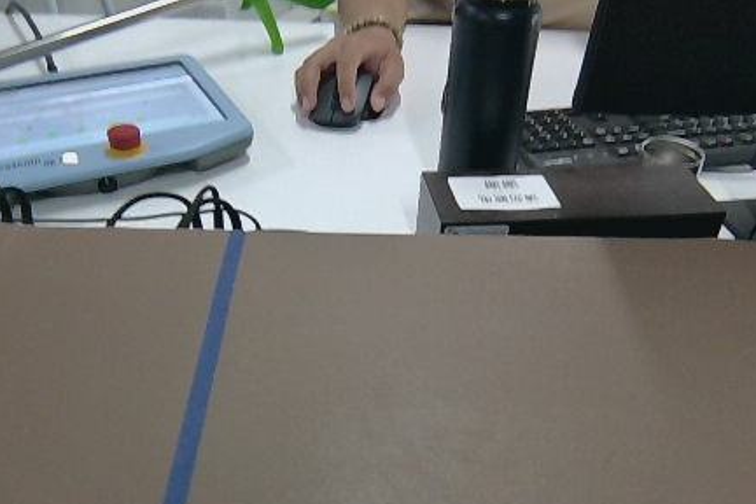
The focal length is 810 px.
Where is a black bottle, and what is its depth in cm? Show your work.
Location: (497, 14)
Endpoints: (451, 49), (532, 58)
Apparent size = √((532 - 451)² + (58 - 49)²) = 81 px
Physical size ≈ 6.5 cm
Distance from the camera = focal length × physical size / apparent size = 810 × 6.5 / 81 = 65.0 cm
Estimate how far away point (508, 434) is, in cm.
38.6
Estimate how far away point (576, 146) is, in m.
0.80
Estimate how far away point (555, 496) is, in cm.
35.8
